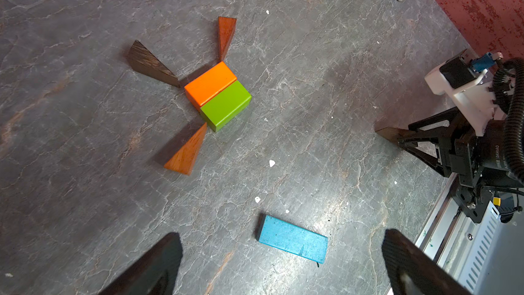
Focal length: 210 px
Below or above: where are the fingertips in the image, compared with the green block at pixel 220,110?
Below.
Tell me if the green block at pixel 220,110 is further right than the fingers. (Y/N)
N.
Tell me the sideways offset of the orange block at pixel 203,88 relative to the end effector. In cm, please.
Left 9.8 cm.
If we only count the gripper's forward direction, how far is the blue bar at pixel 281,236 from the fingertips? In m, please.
0.107 m.
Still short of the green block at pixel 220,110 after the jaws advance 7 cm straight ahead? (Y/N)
Y.
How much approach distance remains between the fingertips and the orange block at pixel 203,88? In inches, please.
7.3 in.
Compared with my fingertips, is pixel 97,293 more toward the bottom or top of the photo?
Bottom.
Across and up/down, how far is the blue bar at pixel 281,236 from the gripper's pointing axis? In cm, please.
Left 0.1 cm and down 14.2 cm.
